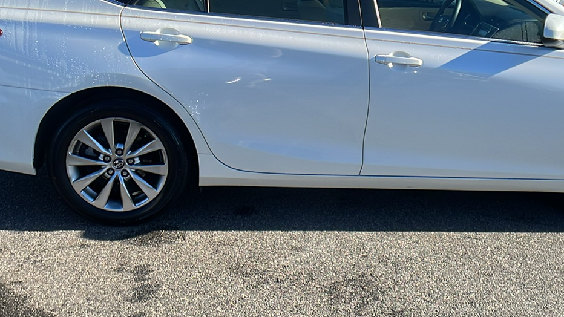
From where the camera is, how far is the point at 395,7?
13.6 ft

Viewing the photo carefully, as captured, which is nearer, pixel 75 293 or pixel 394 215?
pixel 75 293

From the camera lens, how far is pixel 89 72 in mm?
3959

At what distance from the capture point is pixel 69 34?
157 inches

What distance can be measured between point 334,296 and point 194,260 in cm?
80

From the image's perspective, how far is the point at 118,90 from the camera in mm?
4065

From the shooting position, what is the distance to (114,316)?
3440 millimetres

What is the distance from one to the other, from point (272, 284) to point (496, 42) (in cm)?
182

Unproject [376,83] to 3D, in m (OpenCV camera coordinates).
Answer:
(0.51, -0.40, 3.95)

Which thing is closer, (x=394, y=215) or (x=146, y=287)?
(x=146, y=287)

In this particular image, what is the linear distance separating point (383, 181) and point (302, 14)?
105cm

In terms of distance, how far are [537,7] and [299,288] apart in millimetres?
2102

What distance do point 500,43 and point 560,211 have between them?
1263 millimetres

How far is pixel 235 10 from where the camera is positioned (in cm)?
411

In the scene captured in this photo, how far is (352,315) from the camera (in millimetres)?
3432

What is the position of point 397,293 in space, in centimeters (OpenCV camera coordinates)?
(57, 66, 362)

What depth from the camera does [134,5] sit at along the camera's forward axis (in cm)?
405

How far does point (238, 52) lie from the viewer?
156 inches

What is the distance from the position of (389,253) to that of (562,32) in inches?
61.0

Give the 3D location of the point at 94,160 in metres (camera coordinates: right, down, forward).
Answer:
(-1.02, 0.00, 4.15)
